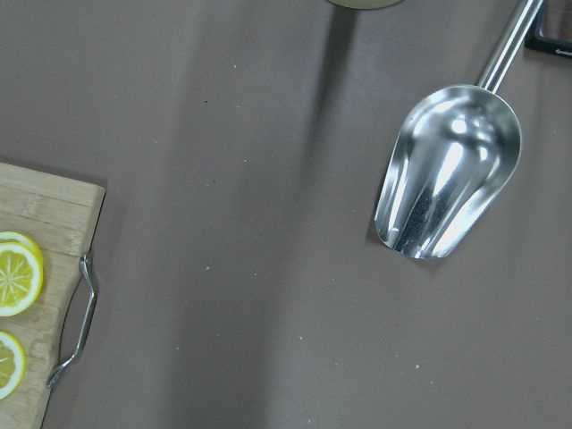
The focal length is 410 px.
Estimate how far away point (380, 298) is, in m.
0.367
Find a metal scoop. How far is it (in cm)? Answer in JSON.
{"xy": [453, 161], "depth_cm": 35.4}
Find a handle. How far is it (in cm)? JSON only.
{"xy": [509, 36], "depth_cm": 34.8}
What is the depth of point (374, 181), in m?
0.379
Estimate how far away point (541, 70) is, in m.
0.387
